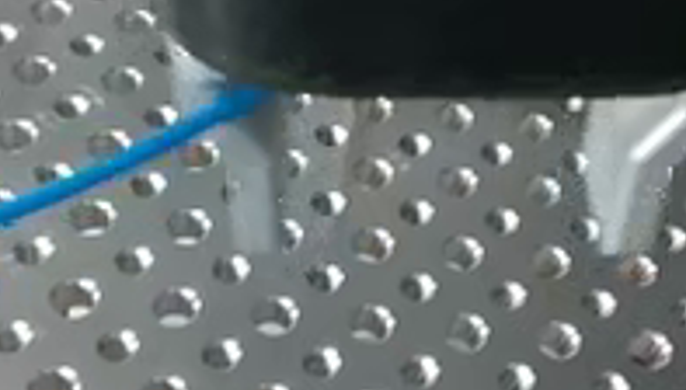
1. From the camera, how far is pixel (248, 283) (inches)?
about 8.7 inches
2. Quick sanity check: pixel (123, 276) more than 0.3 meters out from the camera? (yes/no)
no
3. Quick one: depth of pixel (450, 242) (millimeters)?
about 235 millimeters
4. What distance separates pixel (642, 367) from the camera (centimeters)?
about 22.3 centimeters
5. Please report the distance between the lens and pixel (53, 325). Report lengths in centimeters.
about 20.9 centimeters
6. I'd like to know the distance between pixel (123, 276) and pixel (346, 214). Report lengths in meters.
about 0.050 meters
